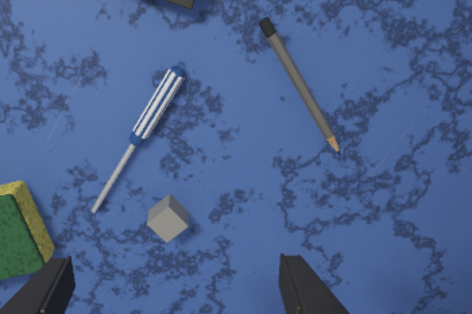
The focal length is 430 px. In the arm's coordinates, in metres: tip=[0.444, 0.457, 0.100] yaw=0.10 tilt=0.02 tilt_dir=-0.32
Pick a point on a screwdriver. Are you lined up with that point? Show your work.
Screwdriver: at (147, 121)
Going straight down, the gripper lands at: (183, 121)
Offset right in the picture ≈ -0.027 m
Offset up in the picture ≈ 0.004 m
Picture right, in the arm's axes = (cos(yaw), sin(yaw)) = (cos(0.10), sin(0.10)) = (0.995, 0.100)
Picture up, in the arm's axes = (-sin(yaw), cos(yaw)) = (-0.100, 0.995)
Move = offset right × picture right + offset up × picture up = -0.027 × (0.995, 0.100) + 0.004 × (-0.100, 0.995) = (-0.027, 0.001) m
Goal = tip + move = (0.444, 0.457) + (-0.027, 0.001) = (0.417, 0.458) m
Length of the move = √((-0.027)² + 0.001²) = 0.027 m
Lined up (within 0.02 m)? 0.027 ≥ 0.02, so no
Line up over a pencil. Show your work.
Pencil: at (298, 81)
Going straight down, the gripper lands at: (183, 121)
Offset right in the picture ≈ 0.087 m
Offset up in the picture ≈ 0.032 m
Picture right, in the arm's axes = (cos(yaw), sin(yaw)) = (cos(0.10), sin(0.10)) = (0.995, 0.100)
Picture up, in the arm's axes = (-sin(yaw), cos(yaw)) = (-0.100, 0.995)
Move = offset right × picture right + offset up × picture up = 0.087 × (0.995, 0.100) + 0.032 × (-0.100, 0.995) = (0.083, 0.041) m
Goal = tip + move = (0.444, 0.457) + (0.083, 0.041) = (0.527, 0.498) m
Length of the move = √(0.083² + 0.041²) = 0.093 m
Lined up before the move (within 0.02 m)? 0.093 ≥ 0.02, so no
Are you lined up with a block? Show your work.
Block: at (167, 218)
Going straight down, the gripper lands at: (183, 121)
Offset right in the picture ≈ -0.014 m
Offset up in the picture ≈ -0.073 m
Picture right, in the arm's axes = (cos(yaw), sin(yaw)) = (cos(0.10), sin(0.10)) = (0.995, 0.100)
Picture up, in the arm's axes = (-sin(yaw), cos(yaw)) = (-0.100, 0.995)
Move = offset right × picture right + offset up × picture up = -0.014 × (0.995, 0.100) + (-0.073) × (-0.100, 0.995) = (-0.007, -0.074) m
Goal = tip + move = (0.444, 0.457) + (-0.007, -0.074) = (0.437, 0.383) m
Length of the move = √((-0.007)² + (-0.074)²) = 0.074 m
Lined up (within 0.02 m)? 0.074 ≥ 0.02, so no
